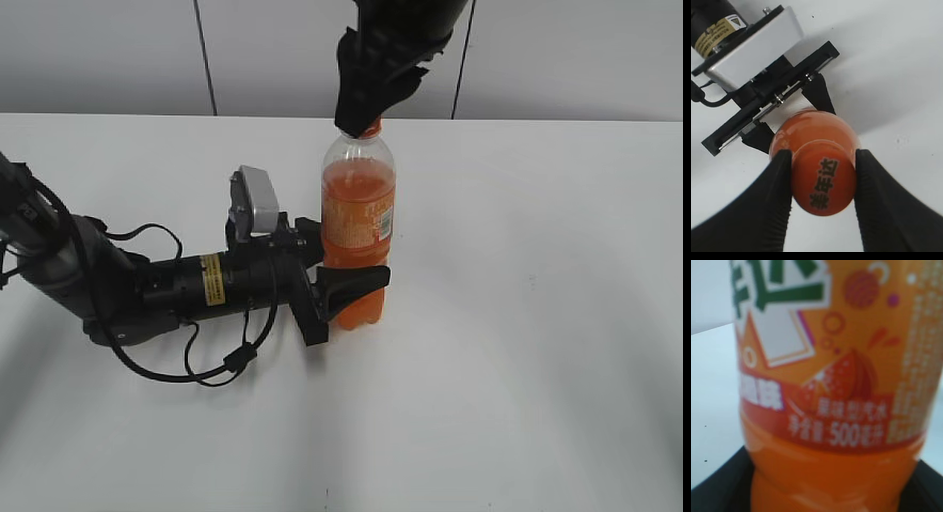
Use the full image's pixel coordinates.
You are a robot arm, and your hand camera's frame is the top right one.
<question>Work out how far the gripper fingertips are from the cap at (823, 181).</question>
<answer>About 1.3 centimetres.</answer>
